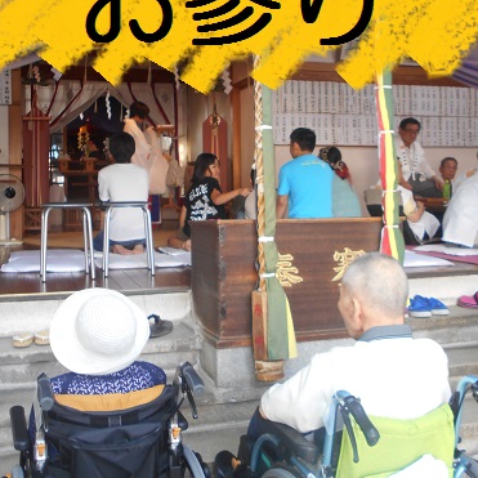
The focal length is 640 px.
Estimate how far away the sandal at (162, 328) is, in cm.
355.6
